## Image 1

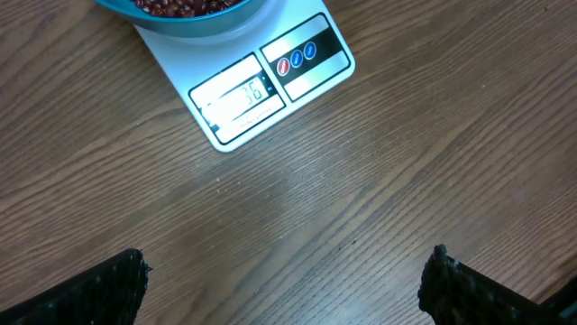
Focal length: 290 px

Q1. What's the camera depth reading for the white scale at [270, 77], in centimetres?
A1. Around 26 cm.

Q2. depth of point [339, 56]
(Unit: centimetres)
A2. Around 27 cm.

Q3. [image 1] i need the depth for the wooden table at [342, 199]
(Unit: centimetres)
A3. Around 29 cm.

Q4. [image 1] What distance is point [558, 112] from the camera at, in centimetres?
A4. Around 31 cm.

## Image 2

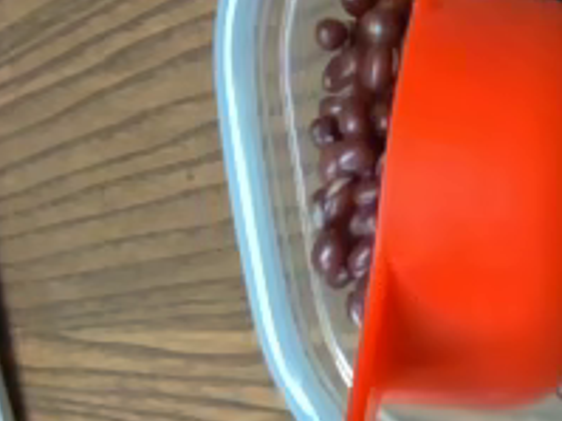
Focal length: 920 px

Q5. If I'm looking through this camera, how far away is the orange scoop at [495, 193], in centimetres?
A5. Around 12 cm.

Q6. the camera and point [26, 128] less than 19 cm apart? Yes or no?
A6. No.

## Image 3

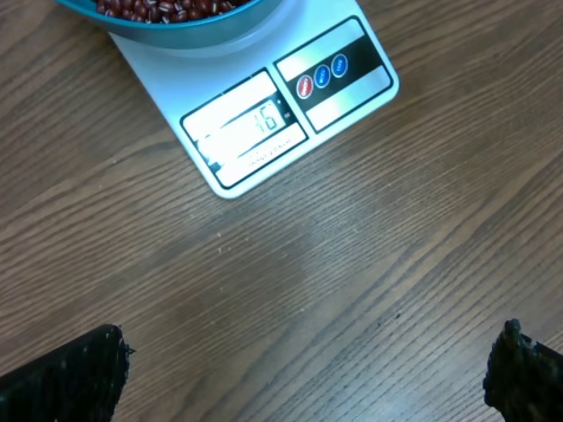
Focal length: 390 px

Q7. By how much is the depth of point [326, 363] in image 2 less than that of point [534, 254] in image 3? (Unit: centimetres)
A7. 12 cm.

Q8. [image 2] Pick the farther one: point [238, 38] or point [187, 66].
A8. Point [187, 66].

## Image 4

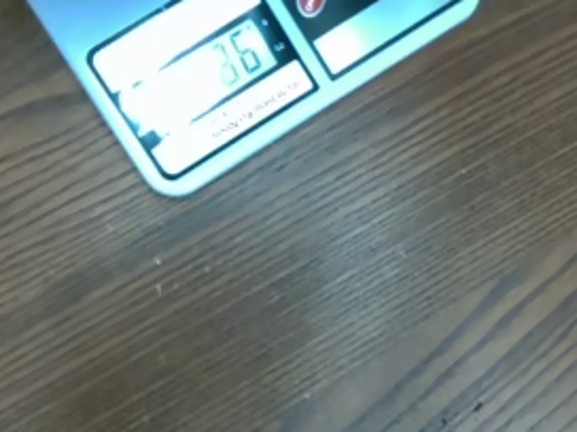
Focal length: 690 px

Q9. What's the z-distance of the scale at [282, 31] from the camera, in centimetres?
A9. Around 26 cm.

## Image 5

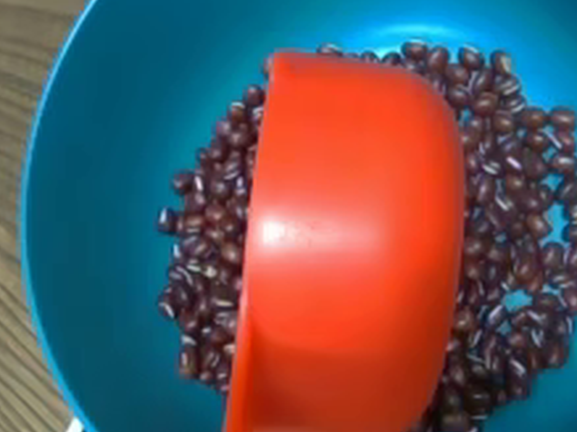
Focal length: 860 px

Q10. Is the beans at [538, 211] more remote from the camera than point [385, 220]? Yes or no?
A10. Yes.

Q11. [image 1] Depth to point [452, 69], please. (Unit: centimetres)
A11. Around 30 cm.

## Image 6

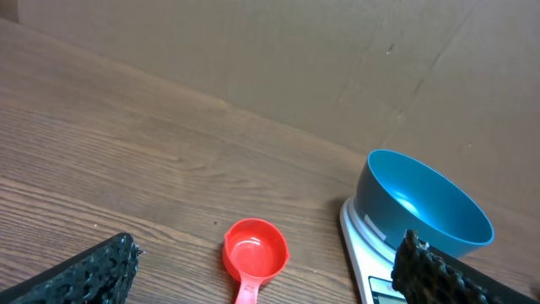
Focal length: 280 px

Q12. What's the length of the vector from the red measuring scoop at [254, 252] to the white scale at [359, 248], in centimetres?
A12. Around 14 cm.

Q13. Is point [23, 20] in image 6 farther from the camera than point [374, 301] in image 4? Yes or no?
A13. Yes.

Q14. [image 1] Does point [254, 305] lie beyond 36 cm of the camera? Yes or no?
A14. No.

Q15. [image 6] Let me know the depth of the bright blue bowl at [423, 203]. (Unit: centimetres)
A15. Around 41 cm.

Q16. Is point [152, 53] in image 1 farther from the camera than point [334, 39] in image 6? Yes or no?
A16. No.

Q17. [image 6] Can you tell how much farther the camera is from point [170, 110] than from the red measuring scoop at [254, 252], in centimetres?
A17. Around 20 cm.

